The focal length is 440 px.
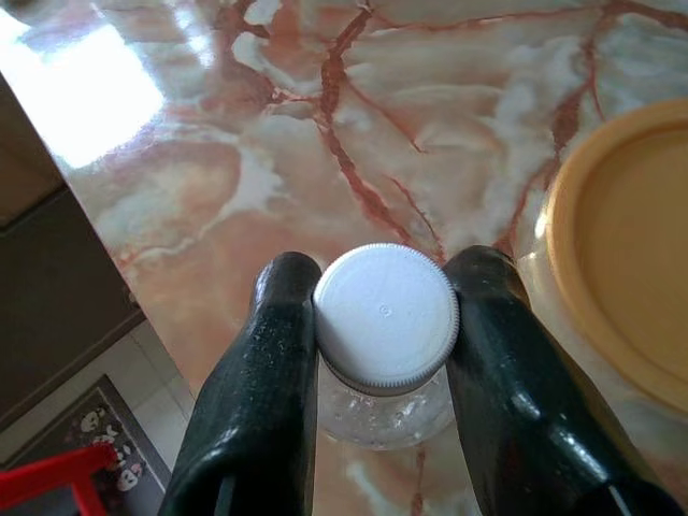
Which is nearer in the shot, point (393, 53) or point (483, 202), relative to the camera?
point (483, 202)

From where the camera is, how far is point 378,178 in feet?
0.826

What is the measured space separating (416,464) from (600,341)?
9.9cm

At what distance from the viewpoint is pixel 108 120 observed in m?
0.292

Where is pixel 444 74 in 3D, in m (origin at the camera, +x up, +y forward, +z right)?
(0.114, 0.273, 0.063)

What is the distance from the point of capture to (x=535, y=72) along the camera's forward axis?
10.48 inches

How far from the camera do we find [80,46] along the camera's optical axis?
32.1 centimetres

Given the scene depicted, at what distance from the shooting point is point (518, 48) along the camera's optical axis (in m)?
0.274

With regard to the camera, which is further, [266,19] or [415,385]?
[266,19]

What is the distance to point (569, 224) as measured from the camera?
16.6 cm

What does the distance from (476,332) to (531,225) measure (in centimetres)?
17.8

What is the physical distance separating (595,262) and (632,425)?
3.38 inches

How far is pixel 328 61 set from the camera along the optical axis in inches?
11.30

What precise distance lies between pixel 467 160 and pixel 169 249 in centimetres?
17.9

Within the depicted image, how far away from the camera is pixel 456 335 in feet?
0.261

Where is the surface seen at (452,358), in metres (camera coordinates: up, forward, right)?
(-0.020, 0.086, 0.021)

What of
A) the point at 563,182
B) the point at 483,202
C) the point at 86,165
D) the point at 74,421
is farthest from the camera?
the point at 74,421

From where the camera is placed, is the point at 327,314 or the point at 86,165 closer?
the point at 327,314

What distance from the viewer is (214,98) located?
0.287 metres

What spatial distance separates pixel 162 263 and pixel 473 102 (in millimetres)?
207

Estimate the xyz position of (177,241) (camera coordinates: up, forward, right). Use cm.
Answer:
(0.9, 25.3, -9.7)

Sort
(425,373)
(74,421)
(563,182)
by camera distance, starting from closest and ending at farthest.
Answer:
(425,373) → (563,182) → (74,421)

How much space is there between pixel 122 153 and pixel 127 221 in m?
0.051
